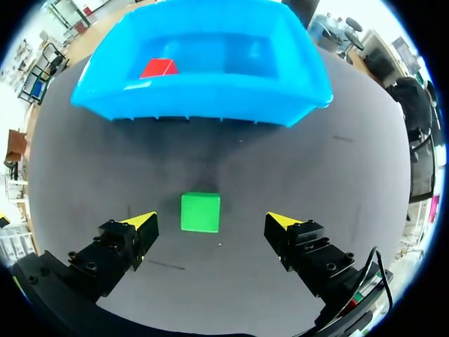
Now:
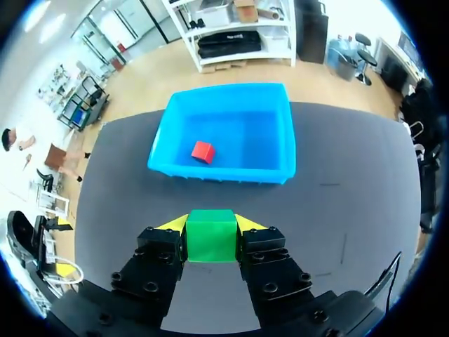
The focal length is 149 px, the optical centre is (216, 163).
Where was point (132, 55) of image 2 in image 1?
[97, 17]
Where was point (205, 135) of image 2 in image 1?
[167, 57]
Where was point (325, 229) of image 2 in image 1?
[341, 198]
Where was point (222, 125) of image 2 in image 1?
[192, 45]
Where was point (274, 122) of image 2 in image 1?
[269, 48]
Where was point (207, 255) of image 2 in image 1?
moved
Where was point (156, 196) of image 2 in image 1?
[92, 155]
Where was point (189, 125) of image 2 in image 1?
[145, 50]
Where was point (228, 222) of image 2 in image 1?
moved
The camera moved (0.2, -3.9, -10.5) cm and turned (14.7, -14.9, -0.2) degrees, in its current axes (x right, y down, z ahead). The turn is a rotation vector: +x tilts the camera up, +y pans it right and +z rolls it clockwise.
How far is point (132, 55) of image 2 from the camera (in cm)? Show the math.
Match in image 1: (97, 17)
Lens distortion: too large to triangulate
Estimated depth ≈ 250.1 cm
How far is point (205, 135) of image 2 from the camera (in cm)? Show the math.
Match in image 1: (167, 57)
Lens distortion: too large to triangulate
Estimated depth ≈ 30.4 cm
